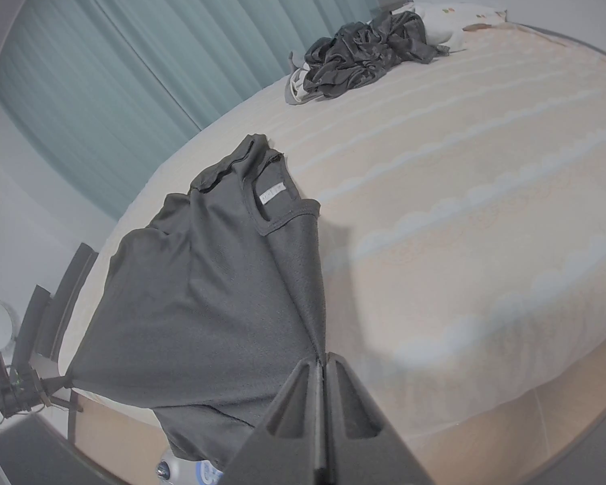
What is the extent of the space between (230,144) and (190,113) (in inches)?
52.63

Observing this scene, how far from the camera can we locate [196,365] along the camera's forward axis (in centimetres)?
14.3

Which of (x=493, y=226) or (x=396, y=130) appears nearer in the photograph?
(x=493, y=226)

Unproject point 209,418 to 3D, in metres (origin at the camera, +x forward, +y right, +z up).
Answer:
(0.115, -0.070, -0.126)

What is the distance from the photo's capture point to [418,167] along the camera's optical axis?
6.35 inches

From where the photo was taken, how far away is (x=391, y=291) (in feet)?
0.38

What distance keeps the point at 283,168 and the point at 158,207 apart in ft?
1.62

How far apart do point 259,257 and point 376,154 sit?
156 mm

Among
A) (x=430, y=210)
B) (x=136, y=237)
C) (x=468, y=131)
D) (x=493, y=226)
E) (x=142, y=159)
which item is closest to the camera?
(x=493, y=226)

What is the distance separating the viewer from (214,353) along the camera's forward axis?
14.1 centimetres

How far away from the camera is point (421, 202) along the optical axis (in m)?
0.14

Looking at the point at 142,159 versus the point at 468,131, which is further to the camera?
the point at 142,159

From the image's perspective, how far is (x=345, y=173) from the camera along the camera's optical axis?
0.20 m

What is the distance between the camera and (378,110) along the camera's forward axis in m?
0.26

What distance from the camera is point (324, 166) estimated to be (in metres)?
0.23

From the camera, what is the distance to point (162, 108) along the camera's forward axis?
1.30m

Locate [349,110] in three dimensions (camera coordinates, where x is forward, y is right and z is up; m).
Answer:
(0.298, 0.072, 0.214)

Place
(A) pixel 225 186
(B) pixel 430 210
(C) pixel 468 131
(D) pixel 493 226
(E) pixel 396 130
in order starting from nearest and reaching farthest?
1. (D) pixel 493 226
2. (B) pixel 430 210
3. (C) pixel 468 131
4. (E) pixel 396 130
5. (A) pixel 225 186

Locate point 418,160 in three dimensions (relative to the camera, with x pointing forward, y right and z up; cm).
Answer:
(16.7, 10.4, 7.6)

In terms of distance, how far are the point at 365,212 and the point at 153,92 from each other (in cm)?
193.6

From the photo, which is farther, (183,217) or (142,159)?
(142,159)

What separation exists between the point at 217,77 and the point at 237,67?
0.526ft

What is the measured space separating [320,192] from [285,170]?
0.07m
